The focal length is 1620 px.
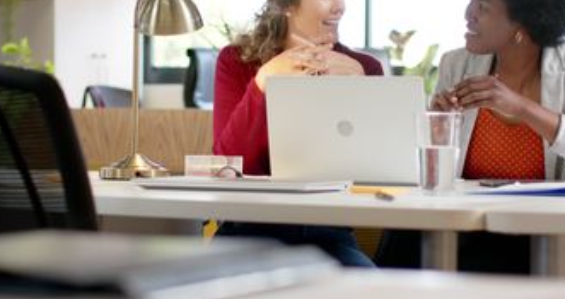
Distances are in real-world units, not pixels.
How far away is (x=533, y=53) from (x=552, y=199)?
3.94 ft

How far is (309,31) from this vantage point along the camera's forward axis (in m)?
4.00

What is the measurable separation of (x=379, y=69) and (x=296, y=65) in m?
0.28

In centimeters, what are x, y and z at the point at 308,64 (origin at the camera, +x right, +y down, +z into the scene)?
(6, -19, 365)

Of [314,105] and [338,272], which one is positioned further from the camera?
[314,105]

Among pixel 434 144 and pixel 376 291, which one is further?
pixel 434 144

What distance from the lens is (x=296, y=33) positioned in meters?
4.01

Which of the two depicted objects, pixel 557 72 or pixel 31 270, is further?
pixel 557 72

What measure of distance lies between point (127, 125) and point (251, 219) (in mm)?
2341

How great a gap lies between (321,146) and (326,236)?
32 centimetres

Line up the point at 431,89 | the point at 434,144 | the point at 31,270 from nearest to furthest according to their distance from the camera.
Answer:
the point at 31,270 → the point at 434,144 → the point at 431,89

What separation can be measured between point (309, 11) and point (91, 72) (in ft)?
16.0

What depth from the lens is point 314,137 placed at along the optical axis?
286 centimetres

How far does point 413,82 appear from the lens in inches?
109

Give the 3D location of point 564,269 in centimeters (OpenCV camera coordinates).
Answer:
(39, 17, 229)

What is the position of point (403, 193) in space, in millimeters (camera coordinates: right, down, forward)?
(192, 70, 2579)

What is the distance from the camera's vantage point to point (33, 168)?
6.88 feet

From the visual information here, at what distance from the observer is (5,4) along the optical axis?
834cm

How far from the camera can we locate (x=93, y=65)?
8775 millimetres

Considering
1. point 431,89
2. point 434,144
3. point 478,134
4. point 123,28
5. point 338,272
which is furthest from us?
point 123,28

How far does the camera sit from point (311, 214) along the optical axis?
233cm

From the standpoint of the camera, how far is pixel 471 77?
125 inches

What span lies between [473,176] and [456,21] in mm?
5150
